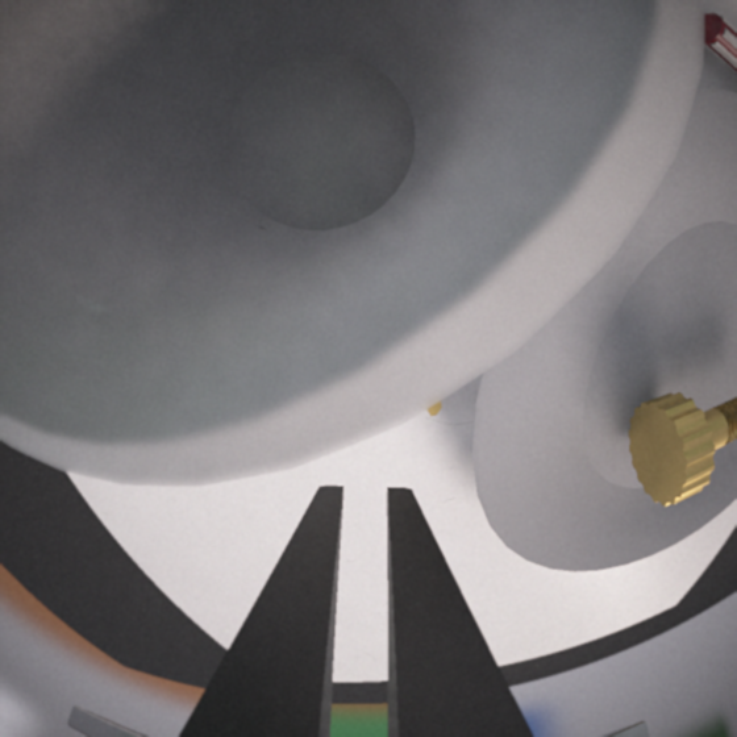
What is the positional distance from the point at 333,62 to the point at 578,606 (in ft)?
1.290

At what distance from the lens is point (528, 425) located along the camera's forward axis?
0.133 metres

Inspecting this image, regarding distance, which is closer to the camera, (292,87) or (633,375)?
(292,87)

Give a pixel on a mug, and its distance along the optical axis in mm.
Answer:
(304, 141), 98 mm

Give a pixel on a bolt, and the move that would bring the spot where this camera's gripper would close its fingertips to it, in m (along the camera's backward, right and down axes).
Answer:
(678, 445), offset (0.008, 0.122, -0.009)

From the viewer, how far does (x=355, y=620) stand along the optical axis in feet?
0.771

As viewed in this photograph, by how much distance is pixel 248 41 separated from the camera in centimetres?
6.4

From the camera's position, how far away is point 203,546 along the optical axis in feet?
0.641

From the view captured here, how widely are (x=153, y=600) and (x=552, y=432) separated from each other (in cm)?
271.8

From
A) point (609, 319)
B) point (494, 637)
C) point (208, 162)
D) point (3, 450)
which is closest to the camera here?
point (208, 162)

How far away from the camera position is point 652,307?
4.71 inches

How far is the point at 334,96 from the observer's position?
92mm

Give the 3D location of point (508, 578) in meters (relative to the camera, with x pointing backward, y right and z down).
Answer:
(-0.209, 0.094, 0.141)

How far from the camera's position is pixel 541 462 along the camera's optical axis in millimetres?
145

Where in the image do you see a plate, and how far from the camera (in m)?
(616, 363), 0.132 m

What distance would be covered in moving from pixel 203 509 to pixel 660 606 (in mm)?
494

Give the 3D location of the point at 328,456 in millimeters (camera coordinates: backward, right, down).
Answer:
(-158, -17, 38)

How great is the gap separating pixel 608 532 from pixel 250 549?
0.212 m

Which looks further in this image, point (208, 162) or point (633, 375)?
point (633, 375)

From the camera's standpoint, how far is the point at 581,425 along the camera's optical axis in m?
0.145
